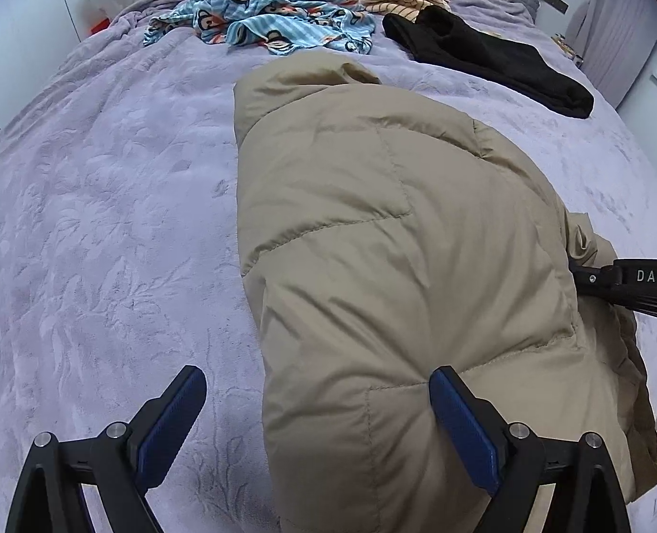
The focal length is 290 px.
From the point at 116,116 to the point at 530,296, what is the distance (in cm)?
48.0

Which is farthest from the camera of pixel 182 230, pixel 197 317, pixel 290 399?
pixel 182 230

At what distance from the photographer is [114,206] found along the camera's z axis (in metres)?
0.223

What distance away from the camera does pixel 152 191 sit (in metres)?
0.233

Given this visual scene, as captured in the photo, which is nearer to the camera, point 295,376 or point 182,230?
point 295,376

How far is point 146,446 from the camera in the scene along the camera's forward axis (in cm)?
5.6

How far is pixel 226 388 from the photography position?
169 millimetres

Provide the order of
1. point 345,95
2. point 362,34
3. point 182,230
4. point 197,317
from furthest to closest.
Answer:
point 362,34 > point 182,230 > point 197,317 > point 345,95

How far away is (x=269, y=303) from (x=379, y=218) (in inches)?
2.04

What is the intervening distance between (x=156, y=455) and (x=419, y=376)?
0.287ft

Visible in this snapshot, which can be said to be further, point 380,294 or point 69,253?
point 69,253

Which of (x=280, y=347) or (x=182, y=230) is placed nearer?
(x=280, y=347)

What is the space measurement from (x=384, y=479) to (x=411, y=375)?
0.038 metres

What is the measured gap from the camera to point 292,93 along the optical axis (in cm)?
15.3

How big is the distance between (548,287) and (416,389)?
0.243 ft

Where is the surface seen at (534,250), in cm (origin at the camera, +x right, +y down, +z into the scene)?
(9.0, -0.9, 10.5)

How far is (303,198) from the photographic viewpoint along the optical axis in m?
0.117

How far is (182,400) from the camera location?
0.275ft

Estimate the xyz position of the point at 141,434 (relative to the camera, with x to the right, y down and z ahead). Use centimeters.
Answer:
(-5.1, 4.5, 5.9)

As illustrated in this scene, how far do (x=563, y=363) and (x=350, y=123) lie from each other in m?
0.144

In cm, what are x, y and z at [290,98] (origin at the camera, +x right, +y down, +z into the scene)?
(-2.2, -10.0, 15.3)

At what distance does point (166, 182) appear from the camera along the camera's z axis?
0.782 ft

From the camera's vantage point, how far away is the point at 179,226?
0.712 ft
